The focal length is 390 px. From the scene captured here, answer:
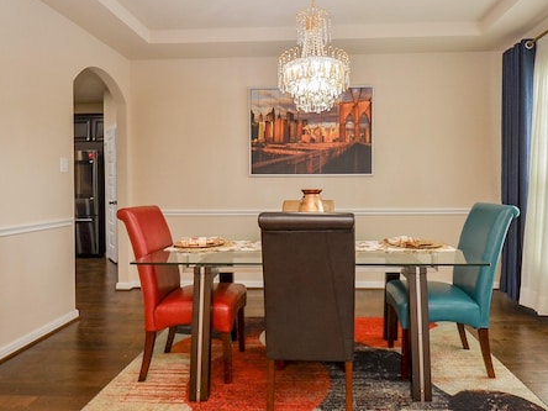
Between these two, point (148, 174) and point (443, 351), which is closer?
point (443, 351)

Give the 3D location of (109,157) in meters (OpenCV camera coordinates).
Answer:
(-2.43, -0.72, 6.06)

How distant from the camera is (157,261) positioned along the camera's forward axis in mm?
2116

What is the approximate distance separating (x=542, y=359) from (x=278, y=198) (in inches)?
109

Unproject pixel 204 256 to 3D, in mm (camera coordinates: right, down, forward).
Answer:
(-378, 278, 2219)

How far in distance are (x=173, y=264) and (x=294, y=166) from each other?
7.93 ft

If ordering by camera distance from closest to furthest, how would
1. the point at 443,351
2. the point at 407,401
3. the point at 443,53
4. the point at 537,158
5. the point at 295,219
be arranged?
the point at 295,219 < the point at 407,401 < the point at 443,351 < the point at 537,158 < the point at 443,53

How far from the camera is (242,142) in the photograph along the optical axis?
4.34m

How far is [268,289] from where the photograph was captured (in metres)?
1.72

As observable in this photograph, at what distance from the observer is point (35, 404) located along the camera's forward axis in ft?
7.07

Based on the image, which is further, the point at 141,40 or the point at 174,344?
the point at 141,40

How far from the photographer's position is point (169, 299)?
2.32 meters

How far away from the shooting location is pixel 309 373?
2.33 meters

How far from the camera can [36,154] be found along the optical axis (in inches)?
120

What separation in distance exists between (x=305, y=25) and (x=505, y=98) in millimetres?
2302

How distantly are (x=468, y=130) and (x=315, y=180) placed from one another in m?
1.72

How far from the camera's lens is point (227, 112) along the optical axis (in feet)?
14.3

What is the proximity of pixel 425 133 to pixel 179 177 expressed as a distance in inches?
107

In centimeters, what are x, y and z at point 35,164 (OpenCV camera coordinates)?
(-174, -30, 304)

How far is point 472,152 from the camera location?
4.03m

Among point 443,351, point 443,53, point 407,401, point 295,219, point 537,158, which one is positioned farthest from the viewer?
point 443,53

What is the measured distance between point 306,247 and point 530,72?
10.1 ft

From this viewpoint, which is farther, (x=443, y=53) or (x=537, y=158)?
(x=443, y=53)
